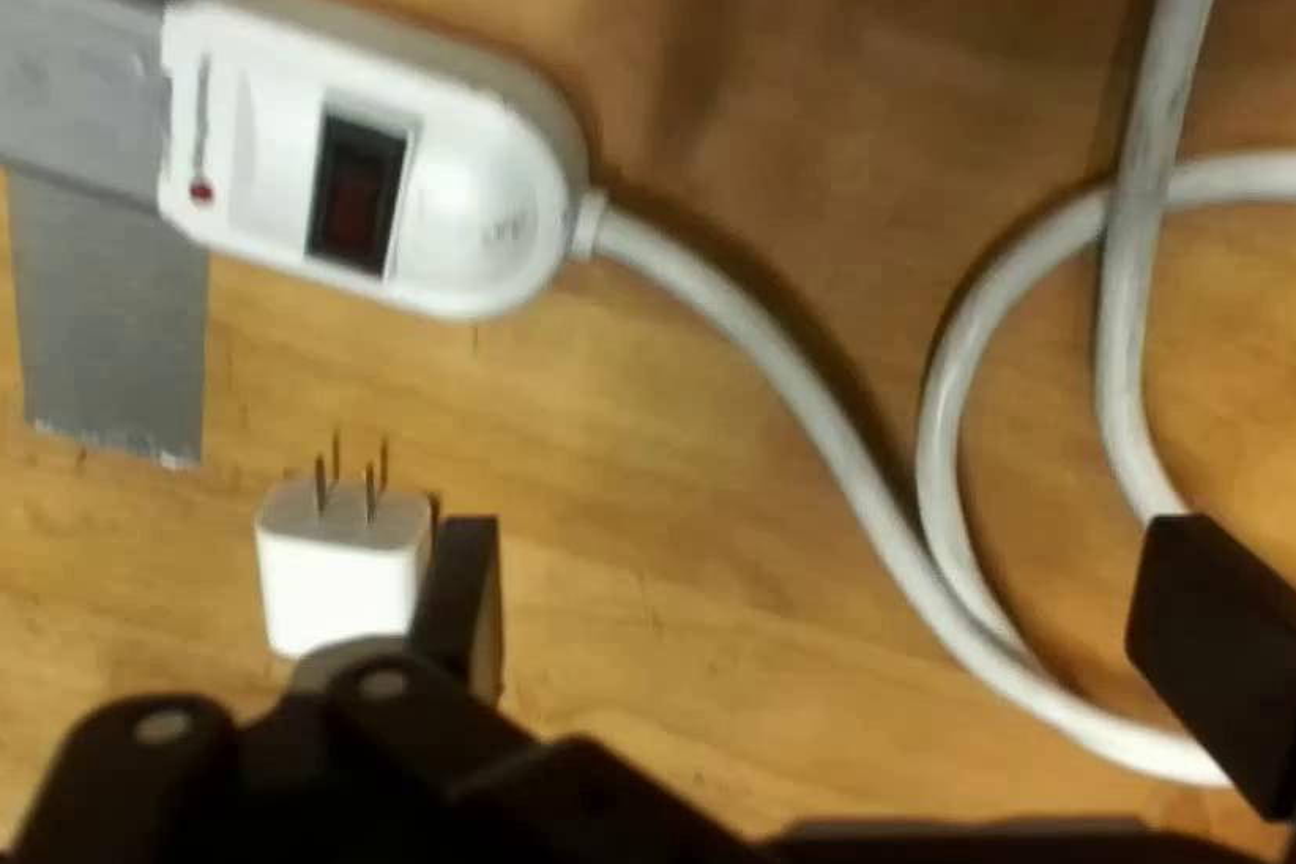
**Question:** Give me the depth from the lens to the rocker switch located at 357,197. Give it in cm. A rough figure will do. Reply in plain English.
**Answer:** I'd say 23 centimetres.

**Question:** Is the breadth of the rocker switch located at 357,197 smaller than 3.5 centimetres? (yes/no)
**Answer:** yes

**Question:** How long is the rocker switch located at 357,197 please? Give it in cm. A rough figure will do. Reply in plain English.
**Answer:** Best guess, 3 centimetres.

